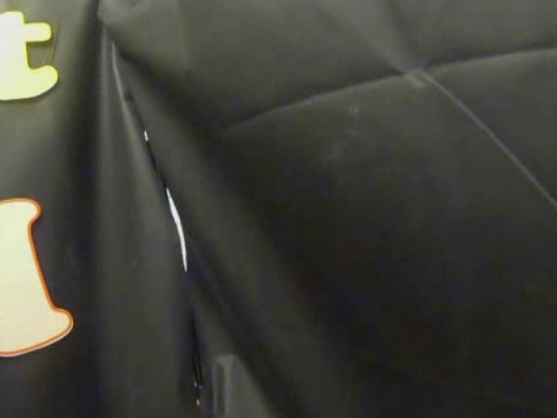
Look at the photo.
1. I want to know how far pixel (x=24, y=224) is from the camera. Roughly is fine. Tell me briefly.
It's 26 in away.
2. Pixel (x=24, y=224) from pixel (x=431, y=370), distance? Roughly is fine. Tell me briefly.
Best guess: 28 in.
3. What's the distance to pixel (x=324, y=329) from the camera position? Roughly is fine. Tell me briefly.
Roughly 23 in.
